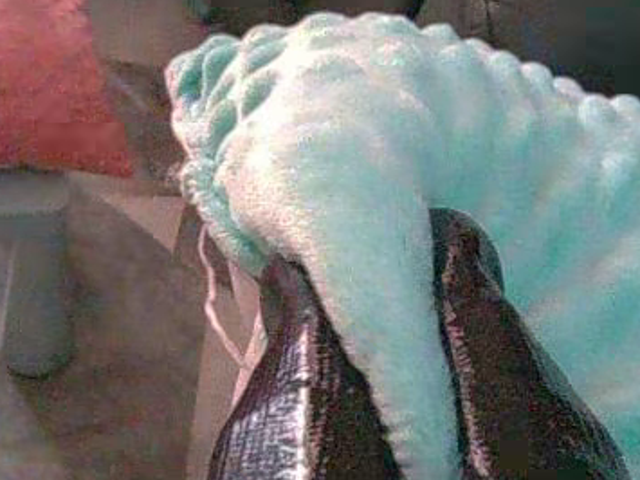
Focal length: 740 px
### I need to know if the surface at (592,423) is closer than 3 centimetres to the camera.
no

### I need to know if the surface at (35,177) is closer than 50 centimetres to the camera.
no

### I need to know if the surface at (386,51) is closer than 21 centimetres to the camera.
yes

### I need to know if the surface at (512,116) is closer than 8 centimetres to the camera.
no

